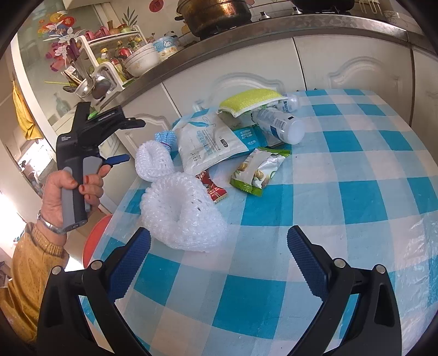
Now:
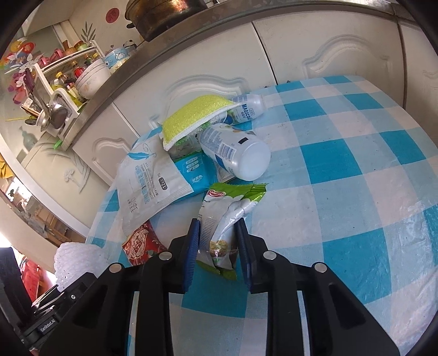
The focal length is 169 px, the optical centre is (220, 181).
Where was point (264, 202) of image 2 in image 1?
[300, 159]
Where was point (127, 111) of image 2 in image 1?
[175, 92]
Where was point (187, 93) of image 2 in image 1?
[232, 86]
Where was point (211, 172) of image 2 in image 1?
[261, 139]
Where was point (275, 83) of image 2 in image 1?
[305, 89]
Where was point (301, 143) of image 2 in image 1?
[324, 129]
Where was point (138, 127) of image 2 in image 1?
[182, 109]
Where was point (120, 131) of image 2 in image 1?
[162, 110]
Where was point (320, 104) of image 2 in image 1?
[338, 107]
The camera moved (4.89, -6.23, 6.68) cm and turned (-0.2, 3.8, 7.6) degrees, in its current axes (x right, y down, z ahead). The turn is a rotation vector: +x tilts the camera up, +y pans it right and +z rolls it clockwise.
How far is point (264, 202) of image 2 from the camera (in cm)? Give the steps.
Same point in image 1: (300, 159)
Lens distortion: too large to triangulate
Estimated depth: about 14.8 cm
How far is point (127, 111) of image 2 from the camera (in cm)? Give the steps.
Same point in image 1: (175, 92)
Lens distortion: too large to triangulate
Estimated depth: about 39.2 cm
